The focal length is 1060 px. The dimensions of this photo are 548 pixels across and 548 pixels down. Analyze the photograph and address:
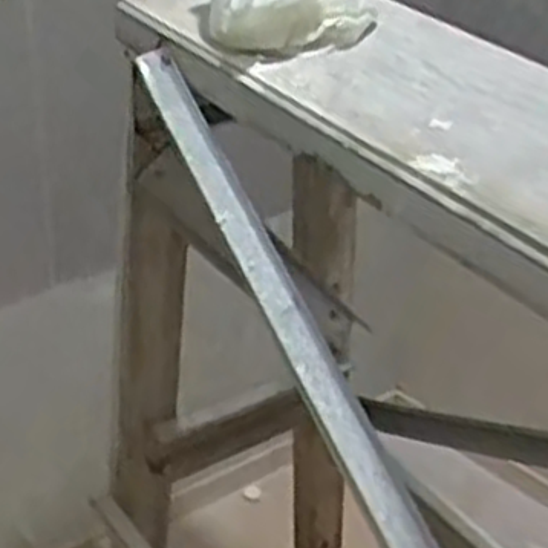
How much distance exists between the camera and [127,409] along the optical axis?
1.279 meters

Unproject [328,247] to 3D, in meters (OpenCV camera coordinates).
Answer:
(0.065, -0.033, 1.297)

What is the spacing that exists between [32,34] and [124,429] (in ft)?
1.903

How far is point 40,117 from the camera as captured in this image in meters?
1.554

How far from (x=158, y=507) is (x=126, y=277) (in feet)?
1.074

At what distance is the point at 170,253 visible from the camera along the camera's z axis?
3.872 ft

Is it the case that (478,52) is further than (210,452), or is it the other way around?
(210,452)

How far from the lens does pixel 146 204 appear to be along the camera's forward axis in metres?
1.125

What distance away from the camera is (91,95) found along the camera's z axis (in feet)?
5.164

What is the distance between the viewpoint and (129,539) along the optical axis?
50.47 inches

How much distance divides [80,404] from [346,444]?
92.0cm

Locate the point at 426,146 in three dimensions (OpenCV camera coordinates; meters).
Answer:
(0.111, -0.094, 0.790)

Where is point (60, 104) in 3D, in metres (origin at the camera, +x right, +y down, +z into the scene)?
(-0.319, -0.252, 1.561)

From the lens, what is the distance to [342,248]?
1.288m

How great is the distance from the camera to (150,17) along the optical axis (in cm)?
100.2

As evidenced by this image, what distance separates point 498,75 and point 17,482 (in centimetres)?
112.4

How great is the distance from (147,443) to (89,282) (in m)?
0.376

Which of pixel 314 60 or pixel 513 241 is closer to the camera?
pixel 513 241

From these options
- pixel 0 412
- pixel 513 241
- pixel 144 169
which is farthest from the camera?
pixel 0 412

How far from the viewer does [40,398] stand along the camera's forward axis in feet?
5.407

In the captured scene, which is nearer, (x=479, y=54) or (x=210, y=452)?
(x=479, y=54)

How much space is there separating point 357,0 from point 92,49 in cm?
67.8

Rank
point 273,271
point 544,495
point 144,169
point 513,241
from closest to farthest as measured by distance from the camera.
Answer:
point 513,241 < point 273,271 < point 144,169 < point 544,495
